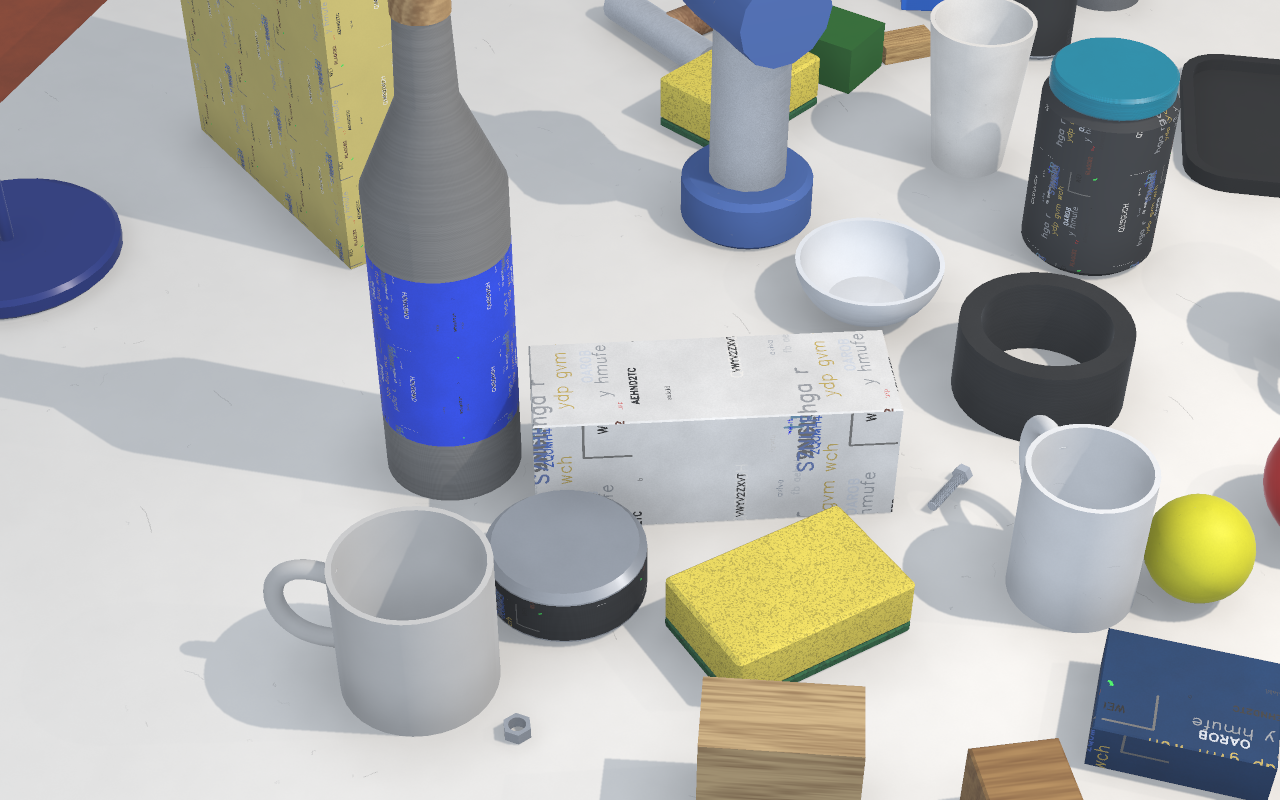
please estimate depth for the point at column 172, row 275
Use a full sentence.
In this image, the depth of the point at column 172, row 275 is roughly 127.6 centimetres.

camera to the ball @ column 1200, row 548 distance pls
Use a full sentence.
The ball @ column 1200, row 548 is at a depth of 102.2 centimetres.

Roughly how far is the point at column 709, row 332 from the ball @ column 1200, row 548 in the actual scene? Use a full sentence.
The distance from the point at column 709, row 332 to the ball @ column 1200, row 548 is 34.1 centimetres.

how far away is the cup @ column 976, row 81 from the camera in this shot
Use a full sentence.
The cup @ column 976, row 81 appears at a camera distance of 130.5 centimetres.

